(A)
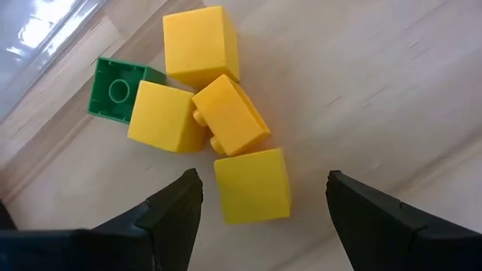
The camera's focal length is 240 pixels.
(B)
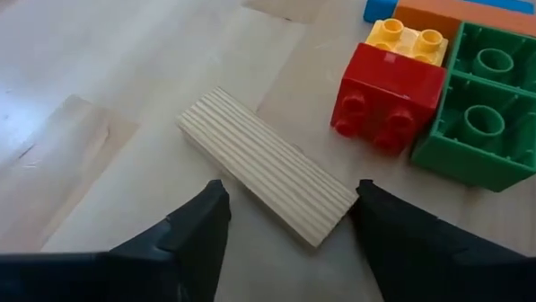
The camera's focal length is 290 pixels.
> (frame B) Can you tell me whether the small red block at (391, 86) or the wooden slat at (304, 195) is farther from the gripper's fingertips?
The small red block
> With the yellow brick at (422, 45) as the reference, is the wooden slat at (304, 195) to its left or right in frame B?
Left
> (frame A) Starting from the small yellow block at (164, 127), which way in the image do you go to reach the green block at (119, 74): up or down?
Up
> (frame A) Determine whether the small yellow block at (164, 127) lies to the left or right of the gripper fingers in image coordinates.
Left
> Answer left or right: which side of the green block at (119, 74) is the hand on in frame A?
Right
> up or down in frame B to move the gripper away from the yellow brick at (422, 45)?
Down
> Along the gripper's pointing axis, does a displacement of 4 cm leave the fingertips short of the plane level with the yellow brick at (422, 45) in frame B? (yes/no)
No
